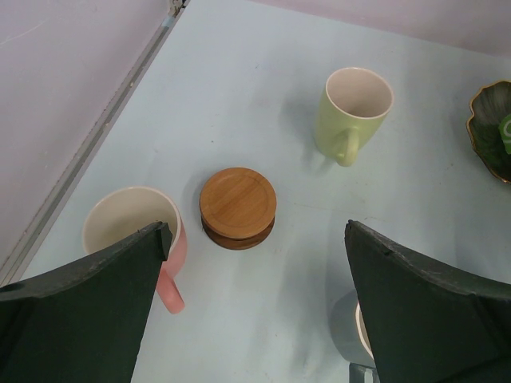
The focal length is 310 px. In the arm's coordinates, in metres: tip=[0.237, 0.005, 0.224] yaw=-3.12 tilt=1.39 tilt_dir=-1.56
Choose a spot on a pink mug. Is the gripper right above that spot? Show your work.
Pink mug: pixel (128, 209)
Going straight down, the gripper lands at: (246, 306)
Error right in the image ≈ -0.114 m
Error up in the image ≈ 0.074 m
Image right, in the arm's axes = (cos(yaw), sin(yaw)) = (cos(-3.12), sin(-3.12)) = (-1.000, -0.022)
Image up, in the arm's axes = (-sin(yaw), cos(yaw)) = (0.022, -1.000)
Move = error right · image right + error up · image up = -0.114 · (-1.000, -0.022) + 0.074 · (0.022, -1.000) = (0.116, -0.071) m
Target = tip + move = (0.237, 0.005) + (0.116, -0.071) = (0.353, -0.066) m
Distance to move = √(0.116² + (-0.071)²) = 0.136 m
Lined up (within 0.02 m)? 0.136 ≥ 0.02, so no
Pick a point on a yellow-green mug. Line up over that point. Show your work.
Yellow-green mug: pixel (357, 99)
Going straight down, the gripper lands at: (246, 306)
Error right in the image ≈ 0.138 m
Error up in the image ≈ 0.243 m
Image right, in the arm's axes = (cos(yaw), sin(yaw)) = (cos(-3.12), sin(-3.12)) = (-1.000, -0.022)
Image up, in the arm's axes = (-sin(yaw), cos(yaw)) = (0.022, -1.000)
Move = error right · image right + error up · image up = 0.138 · (-1.000, -0.022) + 0.243 · (0.022, -1.000) = (-0.133, -0.246) m
Target = tip + move = (0.237, 0.005) + (-0.133, -0.246) = (0.104, -0.241) m
Distance to move = √((-0.133)² + (-0.246)²) = 0.280 m
Lined up before moving (within 0.02 m)? 0.280 ≥ 0.02, so no
